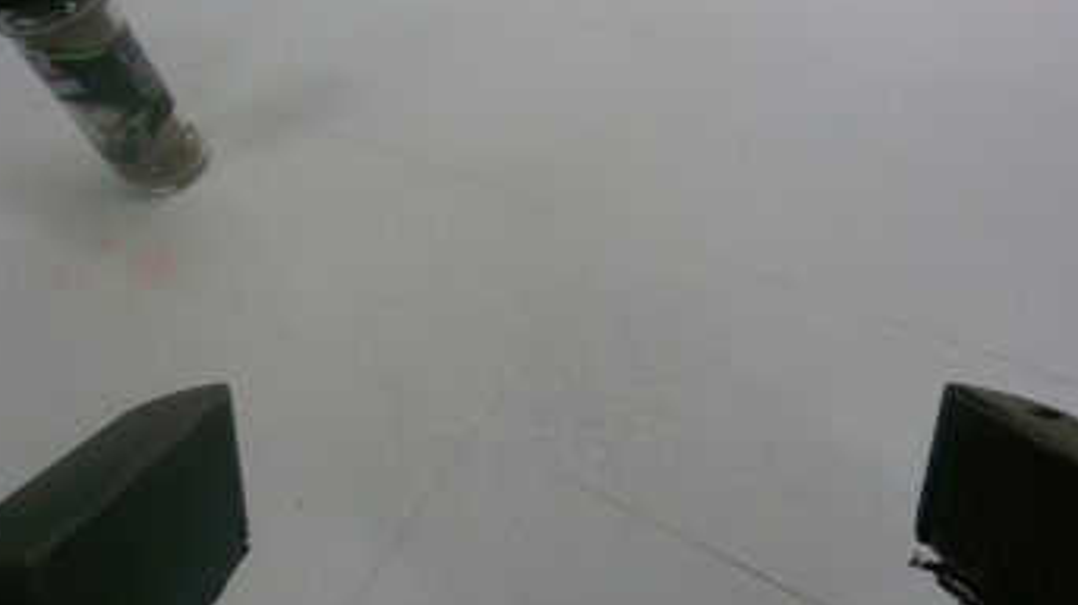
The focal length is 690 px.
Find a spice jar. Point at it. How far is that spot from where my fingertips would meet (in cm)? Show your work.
Where the fingertips would meet: at (569, 417), depth ≈ 11.2 cm
Spice jar: at (111, 96), depth ≈ 25.7 cm
Ahead = object depth - fingertip depth = 25.7 - 11.2 = 14.5 cm
Right of the fingertips ≈ -16.1 cm
Down from the fingertips ≈ -11.1 cm
Total distance = sqrt(ahead^2 + right^2 + down^2) = sqrt(14.5^2 + (-16.1)^2 + (-11.1)^2) = 24.3 cm
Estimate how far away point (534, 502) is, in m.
0.194
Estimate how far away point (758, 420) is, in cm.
19.9
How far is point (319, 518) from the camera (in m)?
0.200
